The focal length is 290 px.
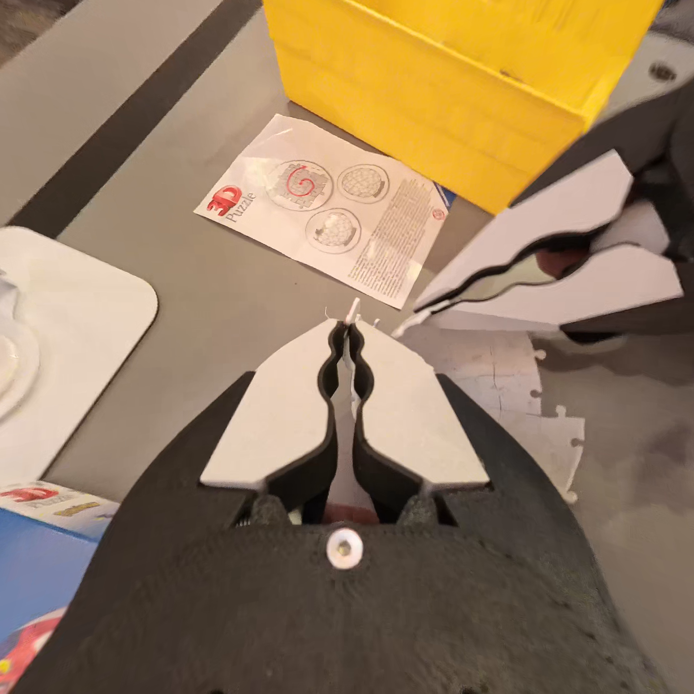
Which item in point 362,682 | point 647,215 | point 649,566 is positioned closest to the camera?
point 362,682

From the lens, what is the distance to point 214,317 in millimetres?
239

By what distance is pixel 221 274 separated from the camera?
0.25 meters

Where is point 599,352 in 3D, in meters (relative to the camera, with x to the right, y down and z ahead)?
(0.215, 0.005, 0.248)

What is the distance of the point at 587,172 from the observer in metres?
0.12

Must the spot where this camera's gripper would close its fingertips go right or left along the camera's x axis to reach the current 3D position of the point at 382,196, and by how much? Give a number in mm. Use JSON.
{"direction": "right", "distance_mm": 35}

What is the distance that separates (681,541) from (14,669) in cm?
39.4

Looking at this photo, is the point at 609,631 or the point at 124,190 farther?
the point at 124,190

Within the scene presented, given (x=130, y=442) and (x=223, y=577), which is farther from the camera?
(x=130, y=442)

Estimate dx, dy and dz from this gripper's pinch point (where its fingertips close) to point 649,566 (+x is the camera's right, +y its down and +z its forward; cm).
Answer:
(20.9, 16.2, 5.9)

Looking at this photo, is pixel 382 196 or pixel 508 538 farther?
pixel 382 196

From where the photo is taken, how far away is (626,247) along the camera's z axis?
0.385 ft

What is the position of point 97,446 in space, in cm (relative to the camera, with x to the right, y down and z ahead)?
(-17.5, 7.0, 20.4)

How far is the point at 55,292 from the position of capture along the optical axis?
0.23 meters

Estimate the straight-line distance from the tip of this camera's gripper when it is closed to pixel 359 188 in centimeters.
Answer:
20.4

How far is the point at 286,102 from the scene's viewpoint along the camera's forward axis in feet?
1.04

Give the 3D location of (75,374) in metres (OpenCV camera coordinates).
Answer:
(-0.201, 0.020, 0.215)

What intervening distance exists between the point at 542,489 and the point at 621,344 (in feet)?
0.90

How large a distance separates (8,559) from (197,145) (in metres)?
0.34

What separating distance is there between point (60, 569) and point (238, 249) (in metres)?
0.23

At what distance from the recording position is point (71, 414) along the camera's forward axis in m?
0.21

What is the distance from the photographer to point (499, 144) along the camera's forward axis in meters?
0.23

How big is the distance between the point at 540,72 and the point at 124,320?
48.6 cm

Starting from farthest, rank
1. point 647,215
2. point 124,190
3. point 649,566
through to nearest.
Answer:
1. point 124,190
2. point 649,566
3. point 647,215

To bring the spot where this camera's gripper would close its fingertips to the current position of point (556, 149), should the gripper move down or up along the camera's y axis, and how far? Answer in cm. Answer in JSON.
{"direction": "up", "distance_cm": 12.9}

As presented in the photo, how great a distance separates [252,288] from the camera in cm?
24.9

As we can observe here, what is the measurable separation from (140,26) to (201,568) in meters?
0.55
